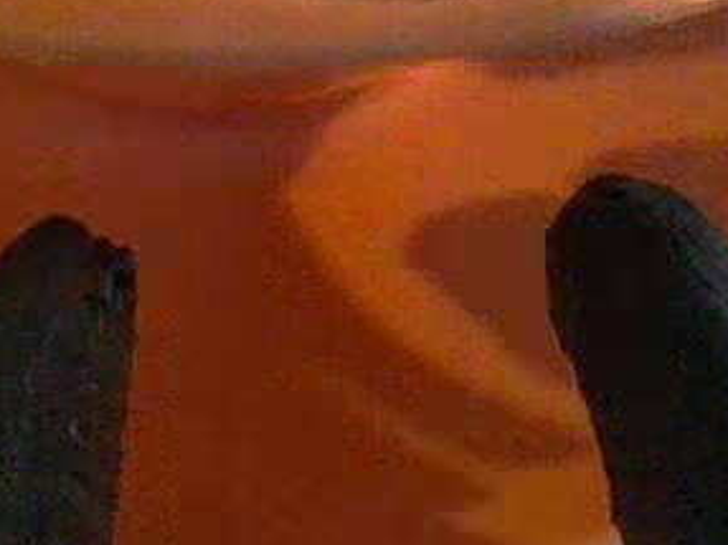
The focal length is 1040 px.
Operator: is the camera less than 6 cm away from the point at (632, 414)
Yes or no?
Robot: No.
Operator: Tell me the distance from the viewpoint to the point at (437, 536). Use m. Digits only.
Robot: 0.113
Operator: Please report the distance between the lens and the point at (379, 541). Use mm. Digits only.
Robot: 112
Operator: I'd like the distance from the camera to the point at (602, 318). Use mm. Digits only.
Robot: 93
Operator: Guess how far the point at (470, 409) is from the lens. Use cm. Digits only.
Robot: 12.1
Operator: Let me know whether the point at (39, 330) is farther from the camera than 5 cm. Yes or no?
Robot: Yes.
